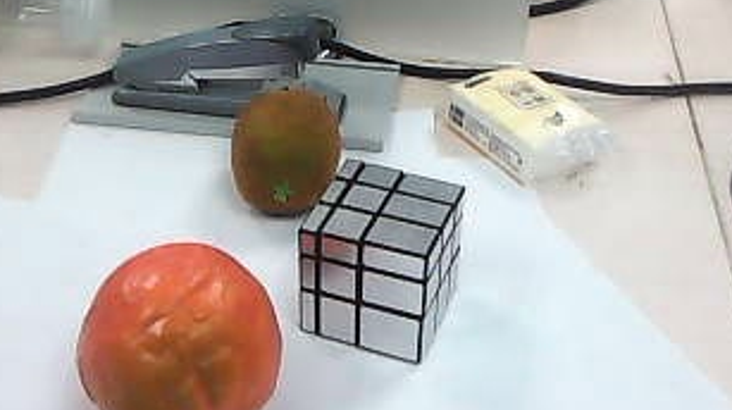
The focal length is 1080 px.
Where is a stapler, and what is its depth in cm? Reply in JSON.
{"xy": [213, 70], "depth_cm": 62.1}
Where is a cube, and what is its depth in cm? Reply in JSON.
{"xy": [377, 241], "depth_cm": 44.5}
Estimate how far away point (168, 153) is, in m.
0.598
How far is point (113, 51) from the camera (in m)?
0.695
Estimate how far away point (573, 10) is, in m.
0.775
